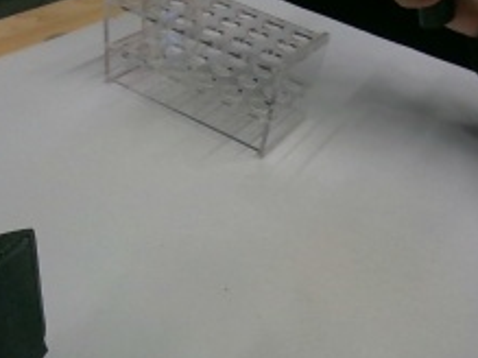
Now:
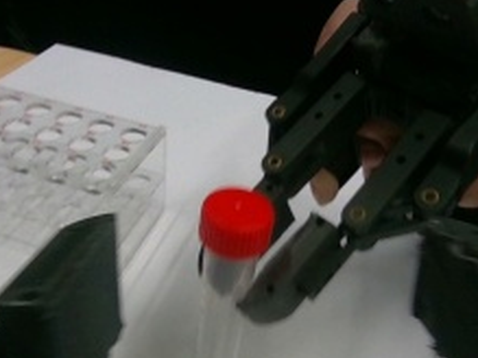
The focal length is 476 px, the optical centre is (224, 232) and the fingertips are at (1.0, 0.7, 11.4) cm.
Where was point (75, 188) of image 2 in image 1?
[252, 63]
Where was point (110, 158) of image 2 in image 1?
[281, 48]
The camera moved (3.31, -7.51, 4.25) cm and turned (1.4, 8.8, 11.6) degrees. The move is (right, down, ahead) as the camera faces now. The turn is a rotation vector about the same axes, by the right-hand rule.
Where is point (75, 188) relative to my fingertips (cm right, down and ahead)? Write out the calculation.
Match in image 1: (252, 63)
Lens distortion: small
Corrected for the turn = (252, 63) rotated by (-1.4, -8.8, -11.6) degrees = (146, 80)
Disparity in y = 80 - 188 = -108 px
Pixels from centre = 80 - 232 = -152 px
Depth = (focal length · move down - pixels from centre · move ahead) / disparity = (476 · (-7.51) - (-152) · 4.25) / (-108) = (-3574.76 - (-646)) / (-108) = -2928.76 / (-108) = 27.1 cm
Right of the camera = (x - centre x) · depth / focal length = (75 - 224) · 27.1 / 476 = -8.5 cm
Down from the camera = (y - centre y) · depth / focal length = (188 - 232) · 27.1 / 476 = -2.5 cm
Offset = (right, down, depth) - fingertips = (-8.5, -2.5, 27.1) - (1.0, 0.7, 11.4) = (-9.5, -3.2, 15.7) cm
Would the fingertips close on that exact spot? no
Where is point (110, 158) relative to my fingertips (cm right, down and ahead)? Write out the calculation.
Match in image 1: (281, 48)
Lens distortion: small
Corrected for the turn = (281, 48) rotated by (-1.4, -8.8, -11.6) degrees = (171, 61)
Disparity in y = 61 - 158 = -97 px
Pixels from centre = 61 - 232 = -171 px
Depth = (focal length · move down - pixels from centre · move ahead) / disparity = (476 · (-7.51) - (-171) · 4.25) / (-97) = (-3574.76 - (-726.75)) / (-97) = -2848.01 / (-97) = 29.4 cm
Right of the camera = (x - centre x) · depth / focal length = (110 - 224) · 29.4 / 476 = -7.0 cm
Down from the camera = (y - centre y) · depth / focal length = (158 - 232) · 29.4 / 476 = -4.6 cm
Offset = (right, down, depth) - fingertips = (-7.0, -4.6, 29.4) - (1.0, 0.7, 11.4) = (-8.0, -5.3, 18.0) cm
Would the fingertips close on that exact spot? no
